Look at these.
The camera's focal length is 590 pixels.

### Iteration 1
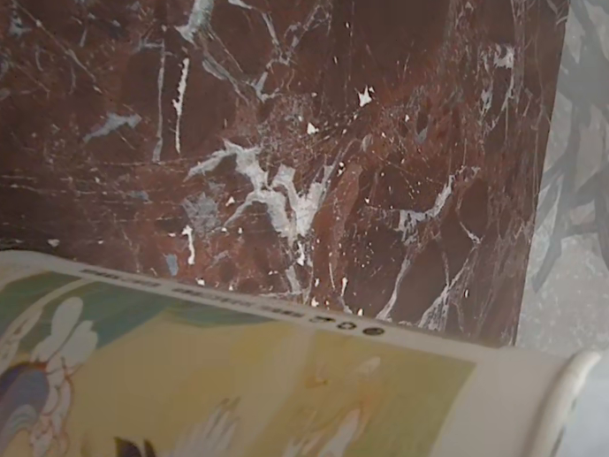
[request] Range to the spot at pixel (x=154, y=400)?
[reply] around 122 mm

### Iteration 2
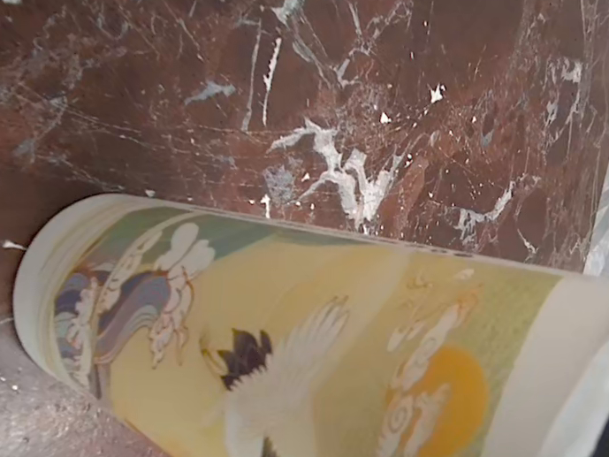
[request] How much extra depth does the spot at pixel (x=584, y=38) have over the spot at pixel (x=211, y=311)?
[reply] around 367 mm

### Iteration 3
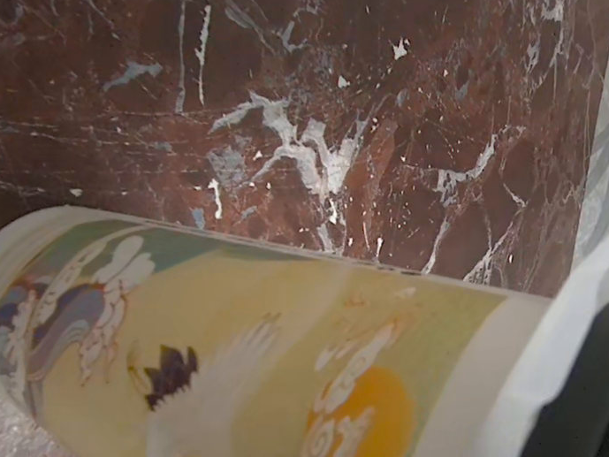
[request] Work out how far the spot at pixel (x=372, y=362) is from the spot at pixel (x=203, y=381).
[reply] around 37 mm
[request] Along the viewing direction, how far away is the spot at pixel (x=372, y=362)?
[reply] around 98 mm
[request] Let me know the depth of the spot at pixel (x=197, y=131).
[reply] around 242 mm
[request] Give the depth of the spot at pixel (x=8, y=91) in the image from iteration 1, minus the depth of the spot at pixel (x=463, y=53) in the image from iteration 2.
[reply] -162 mm
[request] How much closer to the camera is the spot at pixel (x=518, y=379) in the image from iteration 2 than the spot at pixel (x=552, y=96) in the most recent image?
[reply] 428 mm
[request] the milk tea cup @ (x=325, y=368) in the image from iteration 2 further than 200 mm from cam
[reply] no
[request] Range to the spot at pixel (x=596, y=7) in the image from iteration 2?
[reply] around 510 mm
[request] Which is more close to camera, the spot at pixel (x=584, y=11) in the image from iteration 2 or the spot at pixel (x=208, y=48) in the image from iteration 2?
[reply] the spot at pixel (x=208, y=48) in the image from iteration 2
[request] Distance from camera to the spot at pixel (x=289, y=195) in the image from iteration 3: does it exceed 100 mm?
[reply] yes
